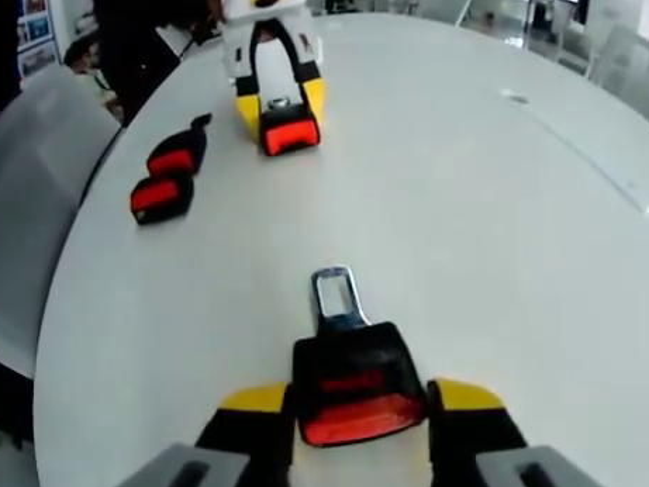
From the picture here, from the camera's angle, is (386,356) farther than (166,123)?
No

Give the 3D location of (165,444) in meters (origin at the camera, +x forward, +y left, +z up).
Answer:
(0.110, 0.084, -0.100)

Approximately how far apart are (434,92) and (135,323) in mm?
423

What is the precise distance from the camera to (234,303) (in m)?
0.163

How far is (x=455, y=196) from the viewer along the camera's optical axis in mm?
205

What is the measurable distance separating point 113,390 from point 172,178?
158mm

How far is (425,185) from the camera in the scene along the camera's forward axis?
8.51 inches

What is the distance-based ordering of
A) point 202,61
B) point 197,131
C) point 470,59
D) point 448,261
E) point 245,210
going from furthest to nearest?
1. point 202,61
2. point 470,59
3. point 197,131
4. point 245,210
5. point 448,261

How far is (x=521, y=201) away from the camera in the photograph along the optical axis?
196 mm

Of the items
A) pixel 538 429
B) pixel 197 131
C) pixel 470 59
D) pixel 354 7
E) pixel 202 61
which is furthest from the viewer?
pixel 354 7

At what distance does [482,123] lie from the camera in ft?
0.943

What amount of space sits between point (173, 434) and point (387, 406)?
109 mm

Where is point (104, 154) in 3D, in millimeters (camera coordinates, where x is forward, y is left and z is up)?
(361, 351, 142)

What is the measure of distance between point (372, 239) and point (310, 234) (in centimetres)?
4.0

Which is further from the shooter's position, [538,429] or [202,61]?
[202,61]

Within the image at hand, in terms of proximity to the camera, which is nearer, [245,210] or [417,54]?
[245,210]

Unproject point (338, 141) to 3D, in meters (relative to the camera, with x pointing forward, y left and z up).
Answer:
(0.269, -0.012, 0.096)

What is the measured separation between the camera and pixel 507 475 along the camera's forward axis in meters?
0.041

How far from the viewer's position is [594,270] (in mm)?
145

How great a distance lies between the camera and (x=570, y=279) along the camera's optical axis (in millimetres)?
145

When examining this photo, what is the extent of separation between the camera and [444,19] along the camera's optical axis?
1.091 meters

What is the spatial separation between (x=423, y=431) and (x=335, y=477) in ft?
0.144

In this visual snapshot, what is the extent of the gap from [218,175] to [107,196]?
15.1 cm
